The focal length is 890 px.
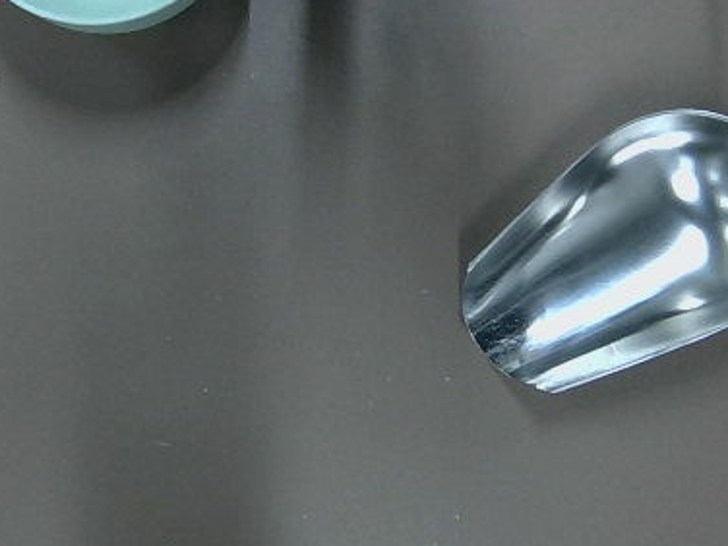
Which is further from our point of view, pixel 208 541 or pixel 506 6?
pixel 506 6

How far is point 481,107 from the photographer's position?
443 mm

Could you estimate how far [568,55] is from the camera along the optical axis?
1.471ft

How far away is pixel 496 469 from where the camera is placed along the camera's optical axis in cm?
42.4

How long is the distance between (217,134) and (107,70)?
0.215 ft

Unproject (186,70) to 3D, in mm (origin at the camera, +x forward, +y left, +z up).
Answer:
(439, 88, 101)

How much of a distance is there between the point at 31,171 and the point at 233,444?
6.59 inches

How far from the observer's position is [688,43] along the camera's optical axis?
1.481 ft

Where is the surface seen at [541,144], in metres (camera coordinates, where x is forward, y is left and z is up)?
(0.443, -0.085, 0.062)

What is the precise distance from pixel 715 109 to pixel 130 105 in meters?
0.285

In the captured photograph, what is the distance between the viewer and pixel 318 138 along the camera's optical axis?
43.8 centimetres

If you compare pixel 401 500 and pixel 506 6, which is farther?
pixel 506 6

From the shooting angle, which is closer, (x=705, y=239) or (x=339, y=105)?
(x=705, y=239)

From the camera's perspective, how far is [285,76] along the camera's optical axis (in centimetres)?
44.1

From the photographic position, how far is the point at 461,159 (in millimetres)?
440

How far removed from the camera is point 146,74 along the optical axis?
1.438 ft

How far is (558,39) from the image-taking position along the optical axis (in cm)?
44.9

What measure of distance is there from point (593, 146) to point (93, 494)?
0.280 meters

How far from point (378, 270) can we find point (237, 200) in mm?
77

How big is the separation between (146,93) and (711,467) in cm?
32.0

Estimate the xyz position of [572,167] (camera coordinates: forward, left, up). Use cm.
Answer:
(41.2, -9.2, 4.7)
